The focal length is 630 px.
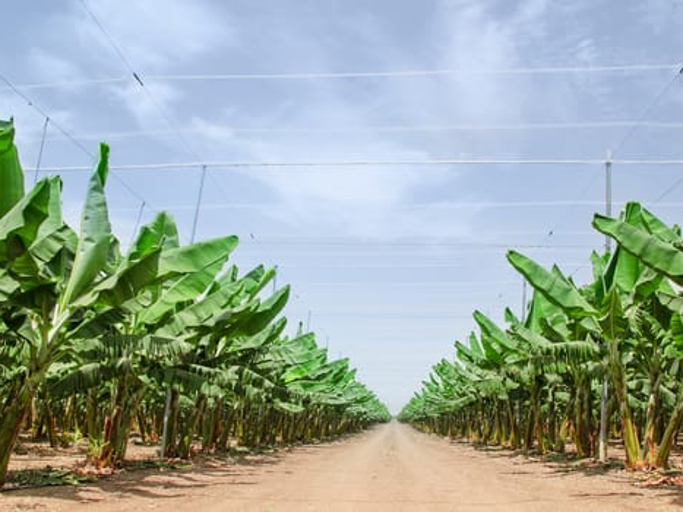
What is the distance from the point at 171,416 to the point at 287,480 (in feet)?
15.3

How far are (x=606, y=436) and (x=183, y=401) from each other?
13.1 meters

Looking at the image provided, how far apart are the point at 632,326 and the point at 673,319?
159cm

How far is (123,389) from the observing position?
13318 mm

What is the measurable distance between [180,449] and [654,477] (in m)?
11.7

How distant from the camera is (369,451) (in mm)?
29798

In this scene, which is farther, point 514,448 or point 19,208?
point 514,448

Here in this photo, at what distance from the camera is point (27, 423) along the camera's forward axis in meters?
23.4

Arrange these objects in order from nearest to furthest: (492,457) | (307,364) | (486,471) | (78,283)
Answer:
1. (78,283)
2. (486,471)
3. (492,457)
4. (307,364)

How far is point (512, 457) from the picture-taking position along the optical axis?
2403 centimetres

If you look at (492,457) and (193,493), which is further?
(492,457)

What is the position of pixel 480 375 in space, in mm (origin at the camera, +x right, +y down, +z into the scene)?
(7177, 6153, 32246)

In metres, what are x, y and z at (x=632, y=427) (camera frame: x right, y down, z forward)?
(6.97, 4.12, 14.83)

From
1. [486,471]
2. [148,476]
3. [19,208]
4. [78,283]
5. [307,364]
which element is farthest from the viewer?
[307,364]

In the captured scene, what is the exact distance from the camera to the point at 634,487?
39.1 ft

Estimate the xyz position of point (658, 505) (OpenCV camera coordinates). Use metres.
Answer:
(5.01, 3.94, 9.76)

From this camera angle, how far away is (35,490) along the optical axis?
9478 millimetres

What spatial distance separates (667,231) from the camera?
38.6 ft

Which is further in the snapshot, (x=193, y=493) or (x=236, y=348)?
(x=236, y=348)

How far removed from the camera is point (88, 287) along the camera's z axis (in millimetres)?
10401

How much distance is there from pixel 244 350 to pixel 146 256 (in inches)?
388

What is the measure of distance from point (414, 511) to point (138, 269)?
5520 millimetres

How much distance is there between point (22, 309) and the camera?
10394 mm
